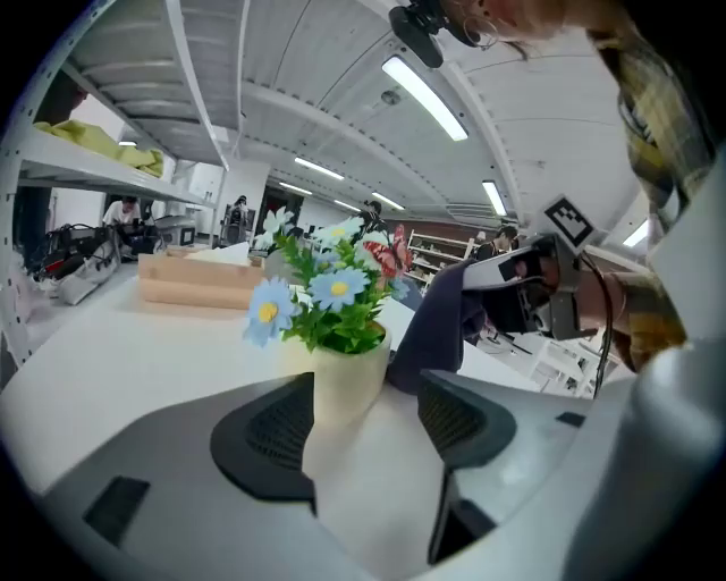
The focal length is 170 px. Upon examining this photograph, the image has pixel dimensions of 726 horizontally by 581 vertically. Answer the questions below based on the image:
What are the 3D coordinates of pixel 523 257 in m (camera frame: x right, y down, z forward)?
(0.165, -0.036, 0.143)

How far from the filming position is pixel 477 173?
2414mm

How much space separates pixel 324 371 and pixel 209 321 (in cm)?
21.3

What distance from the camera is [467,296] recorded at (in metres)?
0.18

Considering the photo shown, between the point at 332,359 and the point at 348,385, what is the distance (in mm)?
31

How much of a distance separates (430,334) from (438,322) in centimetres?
1.5

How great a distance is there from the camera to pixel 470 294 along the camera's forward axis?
18.2 centimetres

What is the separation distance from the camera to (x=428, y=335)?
17.9 cm

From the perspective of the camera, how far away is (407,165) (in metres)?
3.02

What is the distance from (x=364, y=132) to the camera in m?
2.29

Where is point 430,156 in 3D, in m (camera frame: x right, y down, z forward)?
(1.128, -2.382, 2.474)

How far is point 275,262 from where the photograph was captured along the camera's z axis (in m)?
1.03

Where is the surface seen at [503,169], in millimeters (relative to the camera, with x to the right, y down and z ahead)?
(1996, -1777, 1805)

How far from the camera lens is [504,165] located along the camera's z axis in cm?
170.4

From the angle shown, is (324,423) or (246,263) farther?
(246,263)

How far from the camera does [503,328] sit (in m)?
0.18

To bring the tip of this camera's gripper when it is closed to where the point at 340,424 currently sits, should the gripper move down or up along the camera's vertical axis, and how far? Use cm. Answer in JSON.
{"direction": "down", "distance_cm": 7.6}

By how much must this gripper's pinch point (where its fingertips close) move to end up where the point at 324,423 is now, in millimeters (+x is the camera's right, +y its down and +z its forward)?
(-47, 73, 28)

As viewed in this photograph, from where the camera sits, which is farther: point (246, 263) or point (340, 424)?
point (246, 263)

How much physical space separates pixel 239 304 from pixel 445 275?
33.0 cm

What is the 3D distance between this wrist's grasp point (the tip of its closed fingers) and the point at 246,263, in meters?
0.33

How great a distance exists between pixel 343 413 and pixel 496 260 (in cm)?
22.0

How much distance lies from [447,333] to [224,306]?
0.35 m
